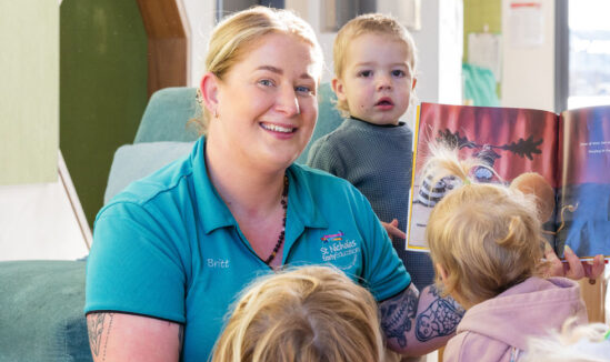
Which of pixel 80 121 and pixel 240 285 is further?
pixel 80 121

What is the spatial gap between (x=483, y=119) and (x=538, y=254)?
0.96 ft

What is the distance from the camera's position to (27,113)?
3000 mm

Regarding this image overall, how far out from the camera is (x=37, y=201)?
10.2ft

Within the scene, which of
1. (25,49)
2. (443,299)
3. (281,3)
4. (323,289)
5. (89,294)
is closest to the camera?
(323,289)

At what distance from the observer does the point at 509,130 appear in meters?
1.74

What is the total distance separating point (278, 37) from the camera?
5.07 feet

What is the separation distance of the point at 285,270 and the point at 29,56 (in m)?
1.79

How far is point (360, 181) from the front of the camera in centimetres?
213

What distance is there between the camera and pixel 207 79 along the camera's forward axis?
1597mm

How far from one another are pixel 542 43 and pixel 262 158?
5719 mm

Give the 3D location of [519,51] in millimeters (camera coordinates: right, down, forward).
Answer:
(1462, -883, 6945)

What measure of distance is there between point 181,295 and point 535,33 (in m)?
5.84

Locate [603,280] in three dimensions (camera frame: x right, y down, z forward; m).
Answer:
(0.86, 0.29, 2.94)

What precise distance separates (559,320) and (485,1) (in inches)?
224

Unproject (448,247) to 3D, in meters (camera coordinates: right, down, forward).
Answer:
(0.22, 0.10, 1.56)

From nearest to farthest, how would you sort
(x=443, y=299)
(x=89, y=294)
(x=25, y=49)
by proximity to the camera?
(x=89, y=294) < (x=443, y=299) < (x=25, y=49)

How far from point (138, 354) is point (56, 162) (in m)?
1.88

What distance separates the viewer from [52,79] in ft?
10.3

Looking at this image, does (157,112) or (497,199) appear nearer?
(497,199)

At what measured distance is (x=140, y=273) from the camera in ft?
4.64

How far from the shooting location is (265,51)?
154cm
